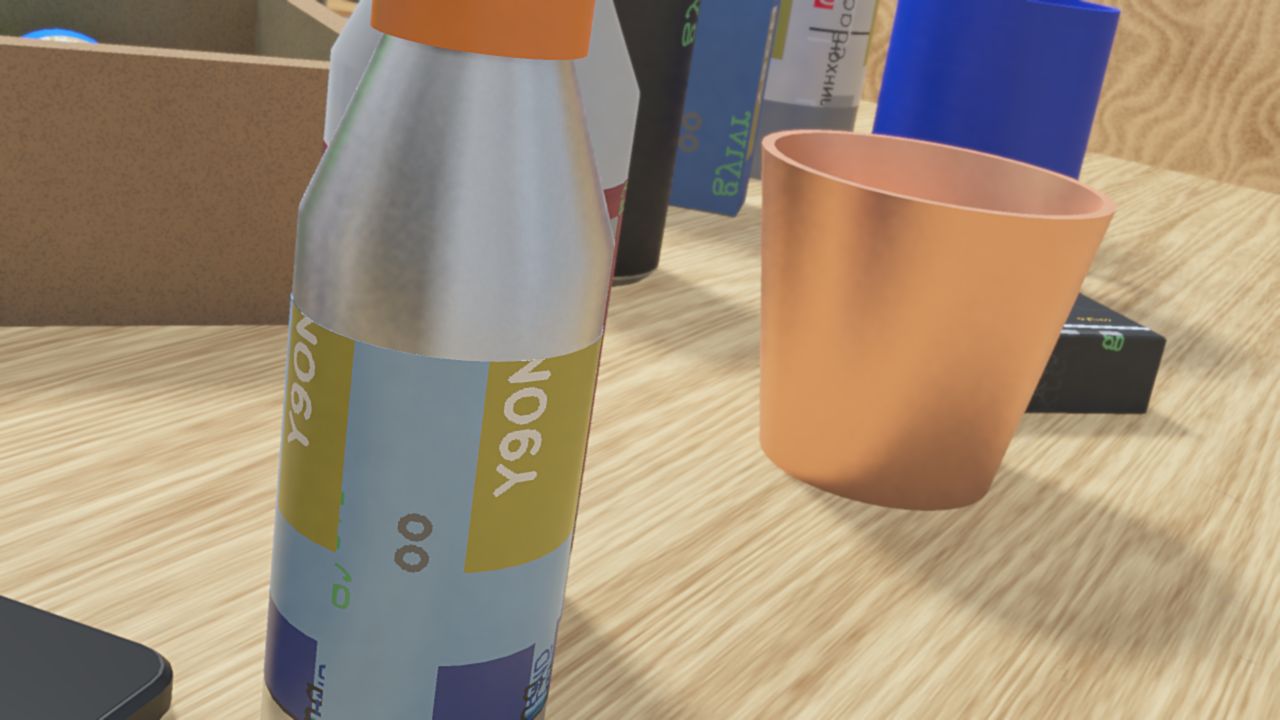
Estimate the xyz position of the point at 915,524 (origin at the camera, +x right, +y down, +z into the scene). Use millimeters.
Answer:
(67, 40, 355)

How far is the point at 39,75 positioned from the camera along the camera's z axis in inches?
14.57

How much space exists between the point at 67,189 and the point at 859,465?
0.715 feet

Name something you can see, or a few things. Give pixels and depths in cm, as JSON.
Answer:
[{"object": "cup", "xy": [909, 309], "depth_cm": 33.7}]

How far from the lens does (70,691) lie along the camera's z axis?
22.5 centimetres

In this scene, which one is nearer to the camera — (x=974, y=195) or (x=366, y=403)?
(x=366, y=403)

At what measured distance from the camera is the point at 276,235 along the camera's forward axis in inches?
16.21

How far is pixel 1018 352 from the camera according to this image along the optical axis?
1.141 ft

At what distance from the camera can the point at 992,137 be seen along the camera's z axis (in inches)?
21.38

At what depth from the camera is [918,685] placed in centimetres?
28.2

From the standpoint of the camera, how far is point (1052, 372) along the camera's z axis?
1.458 ft

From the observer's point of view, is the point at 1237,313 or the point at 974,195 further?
the point at 1237,313

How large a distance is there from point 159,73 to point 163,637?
0.181 metres

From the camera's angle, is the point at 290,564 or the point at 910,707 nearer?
the point at 290,564

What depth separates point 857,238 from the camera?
335 mm

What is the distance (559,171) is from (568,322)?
2.1 centimetres

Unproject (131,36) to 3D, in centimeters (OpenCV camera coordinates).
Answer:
(-19.3, -12.3, 55.4)

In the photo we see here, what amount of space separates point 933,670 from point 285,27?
356 millimetres
